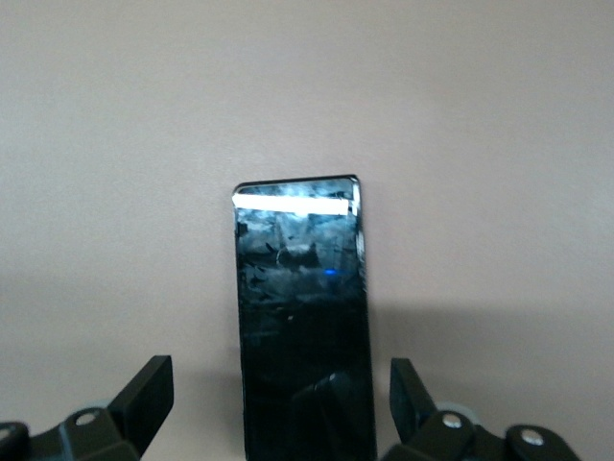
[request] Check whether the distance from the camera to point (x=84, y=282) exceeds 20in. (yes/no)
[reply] no
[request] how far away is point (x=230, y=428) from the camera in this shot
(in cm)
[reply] The camera is 21.7cm from point (x=230, y=428).
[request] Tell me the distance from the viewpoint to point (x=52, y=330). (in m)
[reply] It's about 0.226m away.
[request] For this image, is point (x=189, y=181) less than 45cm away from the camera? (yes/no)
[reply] yes
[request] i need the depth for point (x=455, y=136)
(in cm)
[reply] Maybe 21.6cm.
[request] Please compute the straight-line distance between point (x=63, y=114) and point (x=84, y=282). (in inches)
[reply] I'd say 4.2in.
